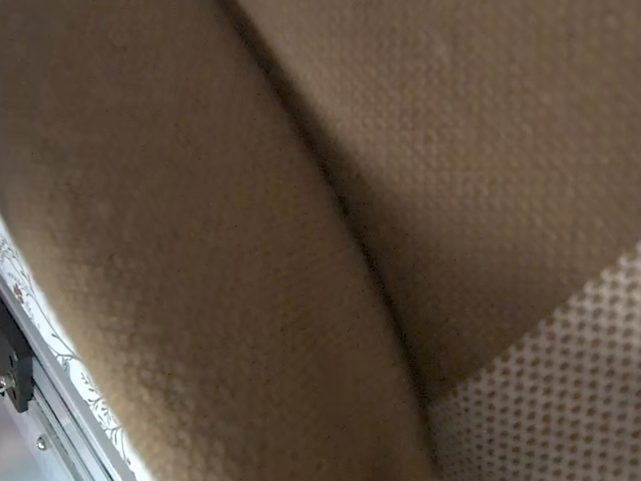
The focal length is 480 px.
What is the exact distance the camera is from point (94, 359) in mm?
79

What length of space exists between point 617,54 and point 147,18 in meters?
0.074

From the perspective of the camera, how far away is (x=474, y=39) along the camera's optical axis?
0.064m

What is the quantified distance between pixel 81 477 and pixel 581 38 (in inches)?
14.72

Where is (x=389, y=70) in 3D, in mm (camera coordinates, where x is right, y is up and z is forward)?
(10, 23, 73)

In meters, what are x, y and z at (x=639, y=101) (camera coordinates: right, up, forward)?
(0.036, 0.014, 0.055)

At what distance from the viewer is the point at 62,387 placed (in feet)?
1.002

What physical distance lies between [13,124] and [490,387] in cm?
9.3

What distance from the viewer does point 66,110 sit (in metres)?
0.083

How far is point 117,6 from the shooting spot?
88 mm

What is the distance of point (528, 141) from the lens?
6.3cm

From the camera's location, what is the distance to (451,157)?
0.231 ft

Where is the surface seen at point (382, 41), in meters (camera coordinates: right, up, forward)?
(0.009, 0.027, 0.072)

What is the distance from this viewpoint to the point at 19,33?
8.6 centimetres

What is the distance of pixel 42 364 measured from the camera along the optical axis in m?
0.326

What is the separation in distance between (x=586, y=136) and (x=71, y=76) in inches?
3.15

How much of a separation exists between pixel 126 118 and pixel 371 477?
71mm
